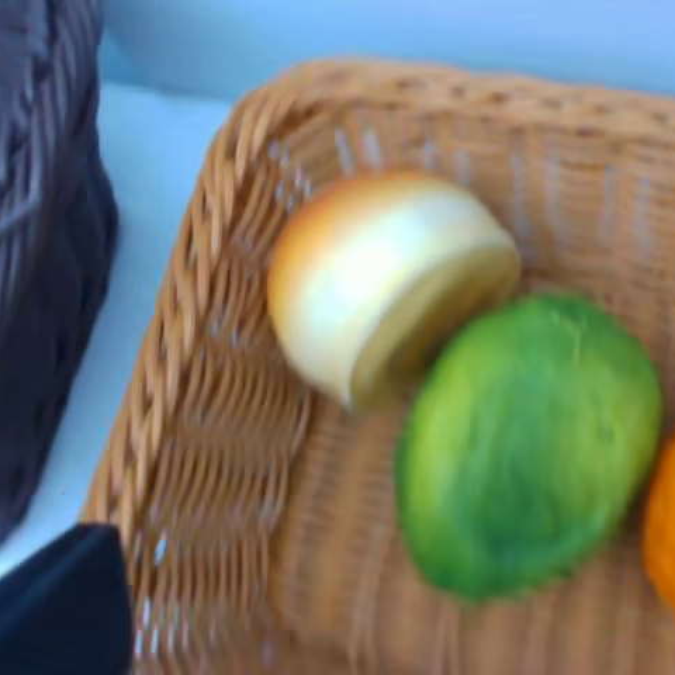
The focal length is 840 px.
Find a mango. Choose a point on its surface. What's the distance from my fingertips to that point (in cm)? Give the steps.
Where the fingertips would meet: pixel (455, 560), depth ≈ 12.0 cm
Mango: pixel (525, 439), depth ≈ 20.8 cm
Forward = object depth - fingertip depth = 20.8 - 12.0 = 8.8 cm
Right of the fingertips ≈ 2.1 cm
Down from the fingertips ≈ -0.7 cm
Distance = √(forward² + right² + down²) = √(8.8² + 2.1² + (-0.7)²) = 9.1 cm
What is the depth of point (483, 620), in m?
0.25
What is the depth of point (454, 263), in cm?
21.5
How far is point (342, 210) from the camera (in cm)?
22.2
